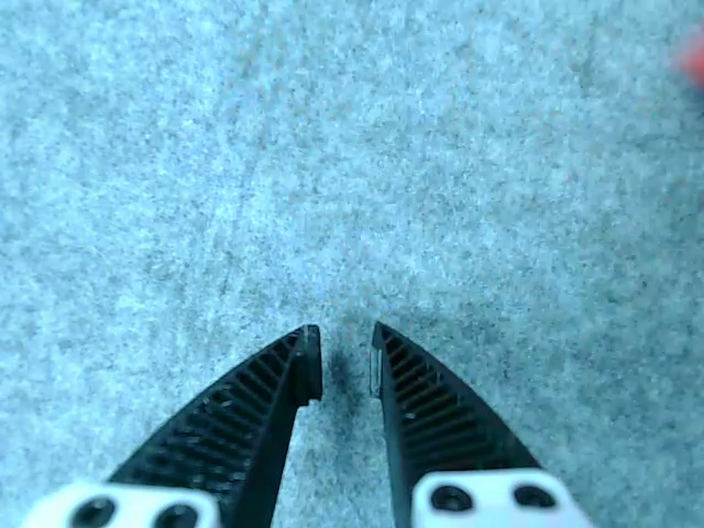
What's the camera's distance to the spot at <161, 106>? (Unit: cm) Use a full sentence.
The spot at <161, 106> lies at roughly 14.6 cm from the camera.
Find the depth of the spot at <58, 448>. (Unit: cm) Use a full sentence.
The camera sees the spot at <58, 448> at a depth of 14.6 cm.
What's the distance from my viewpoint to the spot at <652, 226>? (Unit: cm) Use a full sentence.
In camera coordinates, the spot at <652, 226> has a depth of 12.3 cm.
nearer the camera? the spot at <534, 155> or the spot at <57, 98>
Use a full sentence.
Of the spot at <534, 155> and the spot at <57, 98>, the camera is closer to the spot at <534, 155>.
